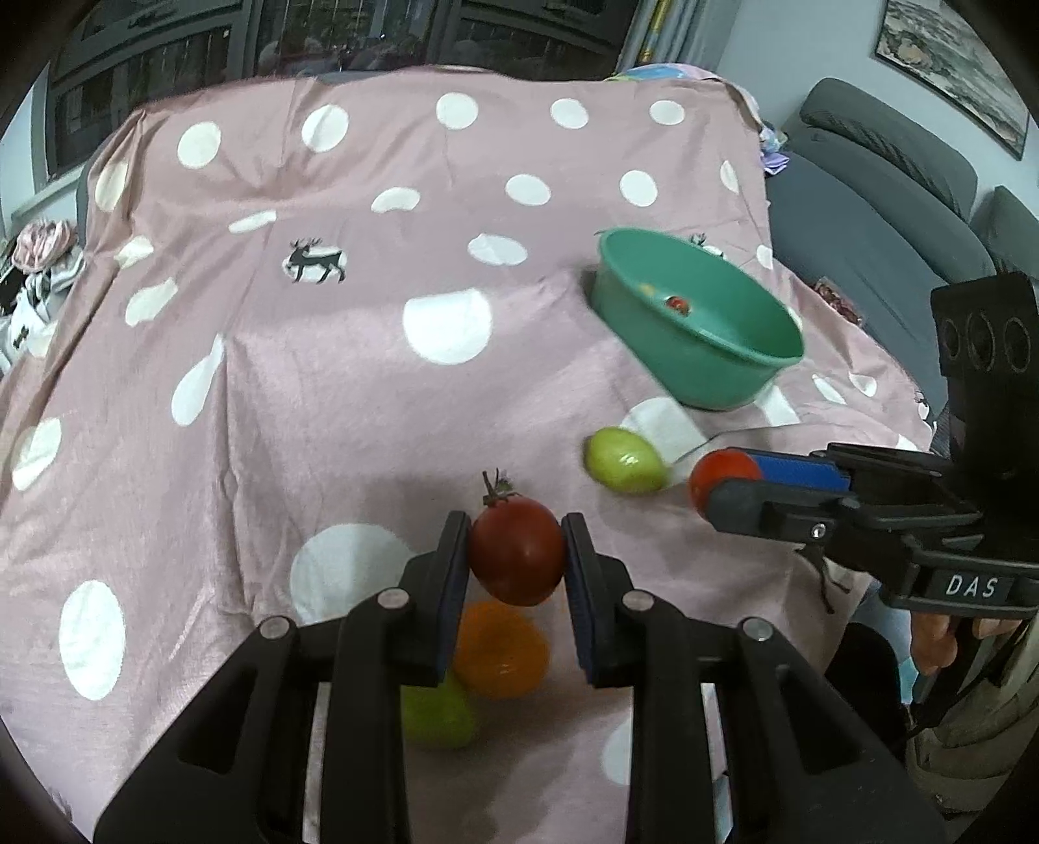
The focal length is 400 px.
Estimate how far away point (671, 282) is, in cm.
39.6
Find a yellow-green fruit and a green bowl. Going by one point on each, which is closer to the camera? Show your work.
Yellow-green fruit: pixel (622, 461), depth ≈ 21.9 cm
Green bowl: pixel (715, 356), depth ≈ 24.7 cm
Depths: 21.9 < 24.7
Closer: yellow-green fruit
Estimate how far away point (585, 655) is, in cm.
7.2
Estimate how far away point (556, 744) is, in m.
0.11
